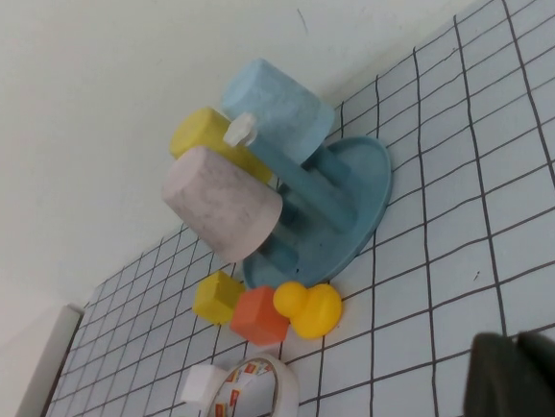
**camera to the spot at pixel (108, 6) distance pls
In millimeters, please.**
The camera is 520 mm from the spot at pixel (108, 6).

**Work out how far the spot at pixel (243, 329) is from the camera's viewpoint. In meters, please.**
Around 0.445 m.

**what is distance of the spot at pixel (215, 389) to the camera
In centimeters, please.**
The camera is 45.6 cm from the spot at pixel (215, 389).

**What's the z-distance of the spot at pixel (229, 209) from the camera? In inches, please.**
The camera is 16.5 in from the spot at pixel (229, 209).

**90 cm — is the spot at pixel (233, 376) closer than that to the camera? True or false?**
true

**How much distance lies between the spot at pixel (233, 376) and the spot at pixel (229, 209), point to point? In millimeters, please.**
I get 129 mm.

